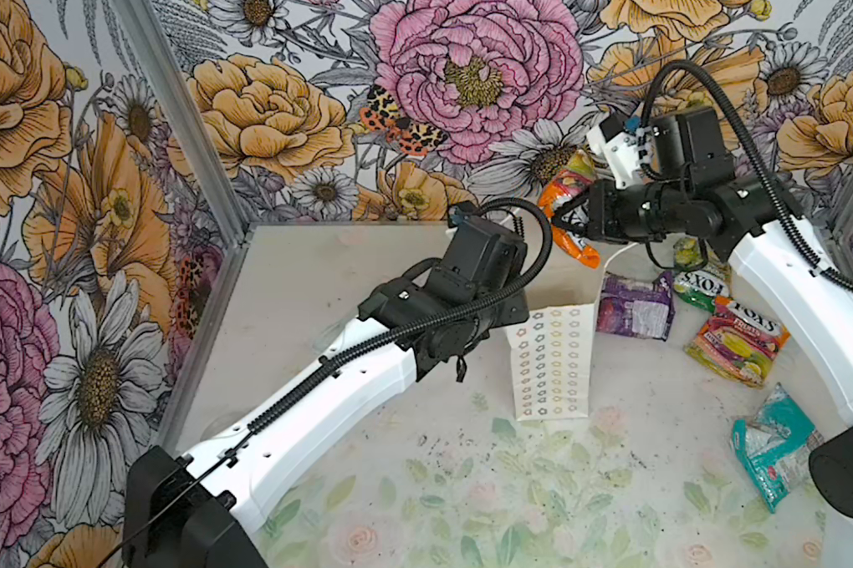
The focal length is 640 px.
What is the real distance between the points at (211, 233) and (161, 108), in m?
0.257
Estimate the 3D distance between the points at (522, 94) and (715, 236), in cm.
56.9
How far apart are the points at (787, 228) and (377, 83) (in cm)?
73.3
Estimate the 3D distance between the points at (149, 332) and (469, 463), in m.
0.538
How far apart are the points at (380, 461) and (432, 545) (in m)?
0.154
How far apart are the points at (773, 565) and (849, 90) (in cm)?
75.7
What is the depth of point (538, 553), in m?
0.847
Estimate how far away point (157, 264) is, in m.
1.010
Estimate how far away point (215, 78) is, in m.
1.031
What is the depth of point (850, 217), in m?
1.243
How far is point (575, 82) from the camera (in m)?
1.041
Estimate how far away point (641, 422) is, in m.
0.978
